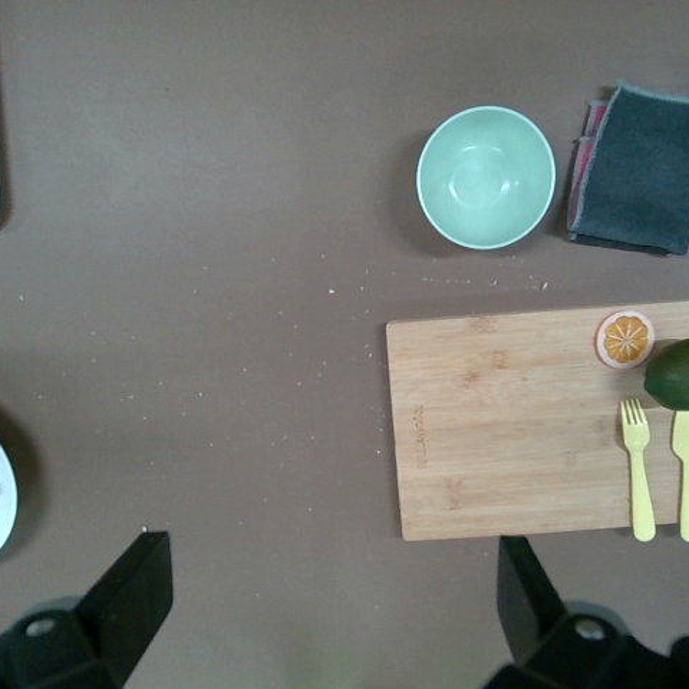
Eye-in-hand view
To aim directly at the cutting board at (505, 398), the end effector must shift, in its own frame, down.
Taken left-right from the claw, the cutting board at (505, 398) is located 0.144 m right.
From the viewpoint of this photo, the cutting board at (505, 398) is 0.556 m away.
